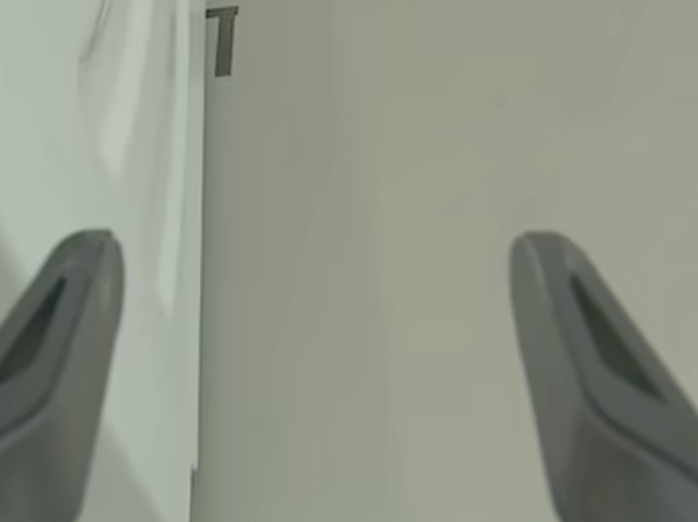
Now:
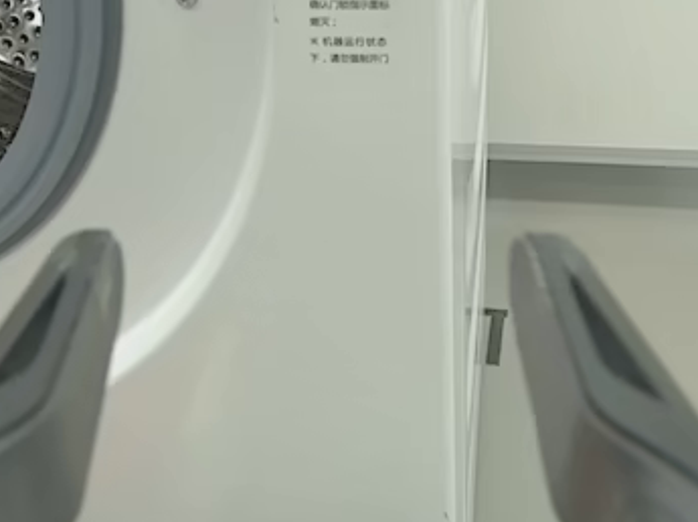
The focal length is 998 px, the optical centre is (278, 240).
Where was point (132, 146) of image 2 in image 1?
out of view
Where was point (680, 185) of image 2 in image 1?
out of view
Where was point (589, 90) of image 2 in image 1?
out of view
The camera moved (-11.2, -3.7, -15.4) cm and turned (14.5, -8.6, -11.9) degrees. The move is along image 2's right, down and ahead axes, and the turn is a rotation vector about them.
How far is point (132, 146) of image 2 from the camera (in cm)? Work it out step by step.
Match in image 1: out of view, so can't triangulate
Depth by eye ≈ 39.6 cm
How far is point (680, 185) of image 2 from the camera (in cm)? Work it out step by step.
Match in image 1: out of view, so can't triangulate
Depth by eye ≈ 107.2 cm
